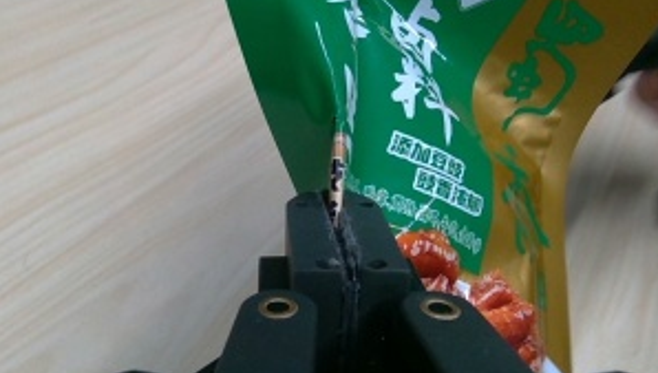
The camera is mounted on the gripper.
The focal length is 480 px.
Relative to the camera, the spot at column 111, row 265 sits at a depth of 192 millimeters.
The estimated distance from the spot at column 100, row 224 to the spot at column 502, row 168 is 165 millimeters.
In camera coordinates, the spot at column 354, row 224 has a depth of 94 millimeters.
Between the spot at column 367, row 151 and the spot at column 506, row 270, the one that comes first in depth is the spot at column 367, row 151.
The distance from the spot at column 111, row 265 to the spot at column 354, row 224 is 140 millimeters.
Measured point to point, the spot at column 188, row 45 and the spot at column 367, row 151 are 227 millimeters apart.
